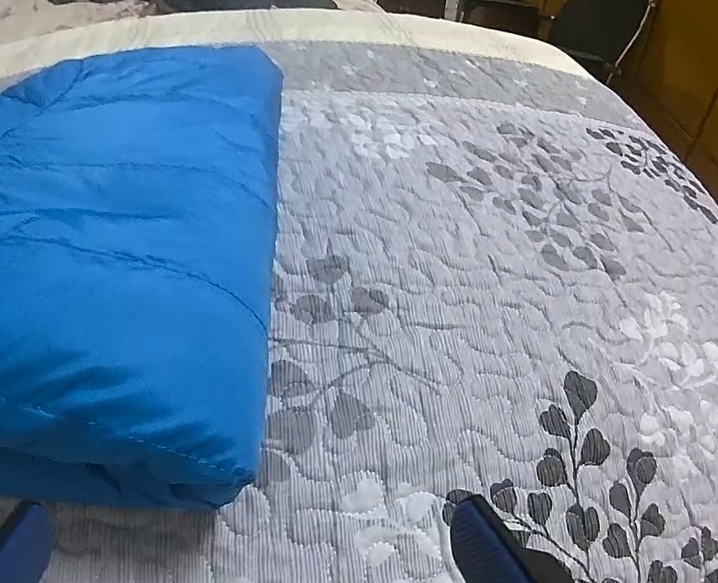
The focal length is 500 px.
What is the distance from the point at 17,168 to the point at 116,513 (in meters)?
0.17

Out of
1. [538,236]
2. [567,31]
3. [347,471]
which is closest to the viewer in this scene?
[347,471]

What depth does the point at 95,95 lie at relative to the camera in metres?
0.24

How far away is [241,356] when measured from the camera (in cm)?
16.7

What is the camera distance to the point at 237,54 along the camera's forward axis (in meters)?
0.32

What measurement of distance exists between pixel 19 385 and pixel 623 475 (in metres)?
0.28

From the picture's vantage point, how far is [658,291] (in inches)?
13.65

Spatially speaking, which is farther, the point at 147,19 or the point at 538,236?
the point at 147,19

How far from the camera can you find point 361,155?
0.39 m

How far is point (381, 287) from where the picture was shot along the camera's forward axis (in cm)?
29.8

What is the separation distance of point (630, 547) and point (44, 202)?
32.3 centimetres

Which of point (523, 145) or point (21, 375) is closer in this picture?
point (21, 375)

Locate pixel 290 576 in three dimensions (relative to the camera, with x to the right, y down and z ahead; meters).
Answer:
(-0.024, 0.118, 0.182)

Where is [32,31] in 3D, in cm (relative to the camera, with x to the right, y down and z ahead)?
(-116.7, -107.9, 143.0)

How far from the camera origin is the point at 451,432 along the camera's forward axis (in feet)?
0.79

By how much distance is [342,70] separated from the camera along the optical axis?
0.50 metres

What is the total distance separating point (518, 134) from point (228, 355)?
0.41m

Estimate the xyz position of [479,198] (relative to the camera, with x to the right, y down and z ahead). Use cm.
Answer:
(9.4, -7.2, 37.3)

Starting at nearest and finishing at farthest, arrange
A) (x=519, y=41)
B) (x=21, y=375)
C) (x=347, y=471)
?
1. (x=21, y=375)
2. (x=347, y=471)
3. (x=519, y=41)

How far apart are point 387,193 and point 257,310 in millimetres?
204

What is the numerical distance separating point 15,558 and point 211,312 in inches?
4.24

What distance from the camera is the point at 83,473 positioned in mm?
155

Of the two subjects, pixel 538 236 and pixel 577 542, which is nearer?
pixel 577 542
